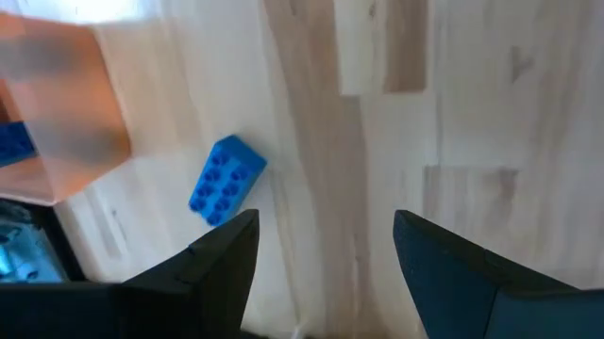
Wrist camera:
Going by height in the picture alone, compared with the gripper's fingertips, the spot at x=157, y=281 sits lower.
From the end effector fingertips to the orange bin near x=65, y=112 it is 21 centimetres.
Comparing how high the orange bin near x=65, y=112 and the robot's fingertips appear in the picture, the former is higher.
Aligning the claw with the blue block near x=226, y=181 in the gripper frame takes 6 centimetres left and 2 centimetres down.
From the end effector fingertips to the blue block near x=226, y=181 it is 12 centimetres.
